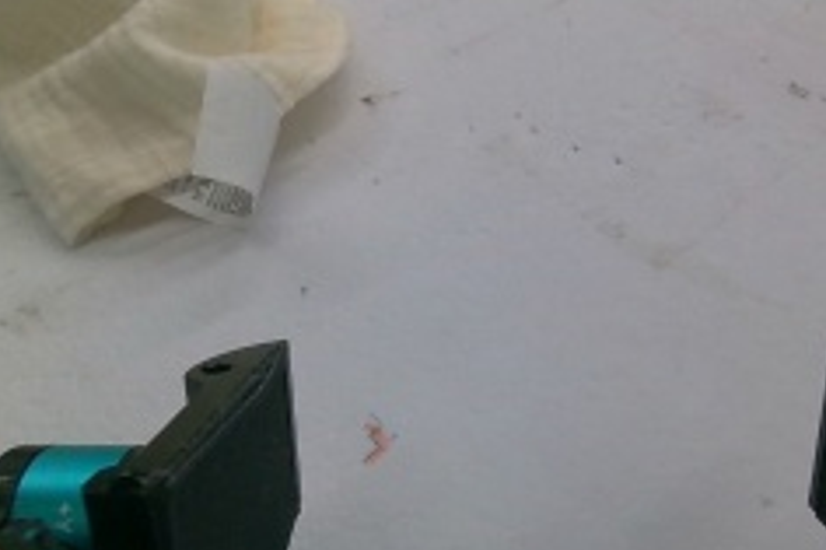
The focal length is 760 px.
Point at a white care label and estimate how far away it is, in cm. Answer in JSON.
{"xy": [218, 190], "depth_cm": 21.5}
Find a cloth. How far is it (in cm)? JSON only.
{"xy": [169, 12], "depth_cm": 21.1}
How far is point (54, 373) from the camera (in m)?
0.19
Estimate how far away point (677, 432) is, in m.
0.17
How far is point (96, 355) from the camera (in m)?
0.19
